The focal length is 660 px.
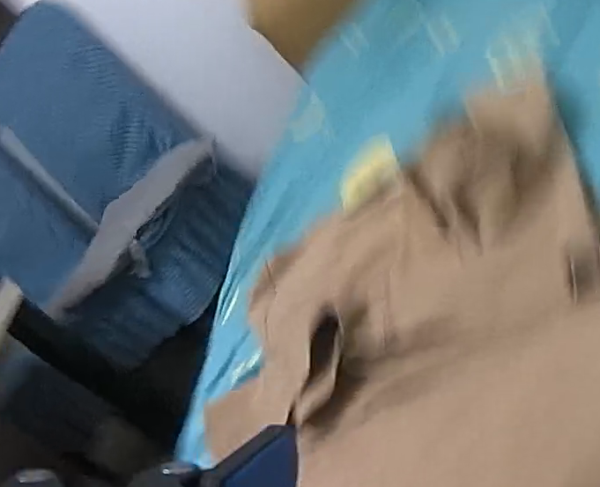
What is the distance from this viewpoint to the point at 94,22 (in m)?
1.39

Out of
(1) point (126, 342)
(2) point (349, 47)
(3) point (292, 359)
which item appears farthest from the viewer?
(1) point (126, 342)

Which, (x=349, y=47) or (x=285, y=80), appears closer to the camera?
(x=349, y=47)

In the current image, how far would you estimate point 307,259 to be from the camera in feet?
1.55

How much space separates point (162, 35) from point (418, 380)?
48.08 inches

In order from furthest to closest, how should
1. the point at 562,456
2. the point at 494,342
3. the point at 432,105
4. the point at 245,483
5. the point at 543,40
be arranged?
the point at 432,105 > the point at 543,40 > the point at 494,342 > the point at 562,456 > the point at 245,483

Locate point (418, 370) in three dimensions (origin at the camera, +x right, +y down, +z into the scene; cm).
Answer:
(6.3, 6.9, 34.9)

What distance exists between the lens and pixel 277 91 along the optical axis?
4.648ft

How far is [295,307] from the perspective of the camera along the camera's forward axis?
0.45 metres

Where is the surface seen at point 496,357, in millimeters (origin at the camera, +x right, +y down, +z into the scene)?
(102, 60, 328)

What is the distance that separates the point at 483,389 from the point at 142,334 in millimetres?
1042

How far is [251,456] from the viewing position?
11.6 cm

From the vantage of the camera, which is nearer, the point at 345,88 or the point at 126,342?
the point at 345,88

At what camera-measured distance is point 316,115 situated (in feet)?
2.87

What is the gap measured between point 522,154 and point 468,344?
14.3cm

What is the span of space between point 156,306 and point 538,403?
1.01m

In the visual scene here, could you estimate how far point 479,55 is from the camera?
642 millimetres

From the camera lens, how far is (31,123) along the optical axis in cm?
149.5

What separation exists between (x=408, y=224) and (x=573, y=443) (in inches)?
8.15

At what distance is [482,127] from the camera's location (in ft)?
1.57

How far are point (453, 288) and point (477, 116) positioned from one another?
0.557 ft

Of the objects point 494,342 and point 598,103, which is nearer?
point 494,342

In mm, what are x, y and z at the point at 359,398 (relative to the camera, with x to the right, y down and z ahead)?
(32, 87, 362)
